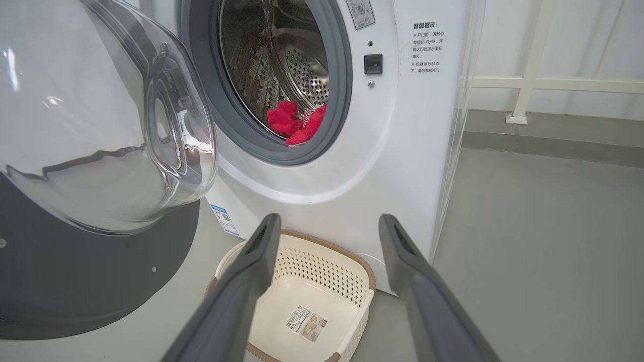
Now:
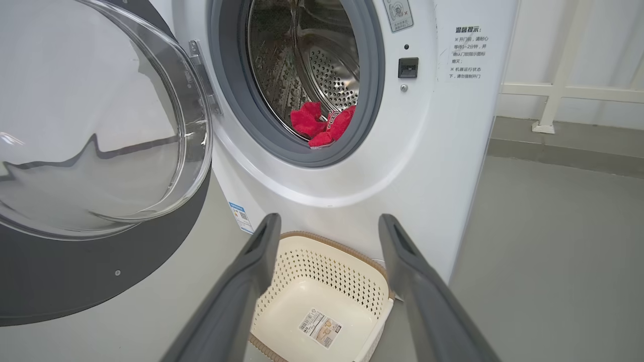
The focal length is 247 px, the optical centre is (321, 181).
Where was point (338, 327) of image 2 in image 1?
[324, 321]
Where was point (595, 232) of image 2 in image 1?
[567, 216]
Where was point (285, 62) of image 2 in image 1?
[261, 62]
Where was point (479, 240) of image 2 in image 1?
[458, 229]
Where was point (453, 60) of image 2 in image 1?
[413, 55]
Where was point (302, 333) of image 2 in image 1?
[288, 330]
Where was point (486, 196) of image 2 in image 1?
[464, 187]
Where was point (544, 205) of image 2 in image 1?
[519, 193]
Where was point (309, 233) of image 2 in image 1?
[291, 230]
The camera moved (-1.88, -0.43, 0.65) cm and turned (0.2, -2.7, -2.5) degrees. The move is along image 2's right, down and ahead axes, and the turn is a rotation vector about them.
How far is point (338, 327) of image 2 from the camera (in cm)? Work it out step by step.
In image 1: (324, 321)
Lens distortion: small
Corrected for the turn = (324, 321) rotated by (-0.2, 2.7, 2.5) degrees = (330, 323)
Disparity in x = 330 - 338 = -8 px, too small to triangulate
Estimated depth ≈ 49.8 cm
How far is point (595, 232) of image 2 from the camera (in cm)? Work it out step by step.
In image 1: (567, 216)
Lens distortion: too large to triangulate
Estimated depth ≈ 59.4 cm
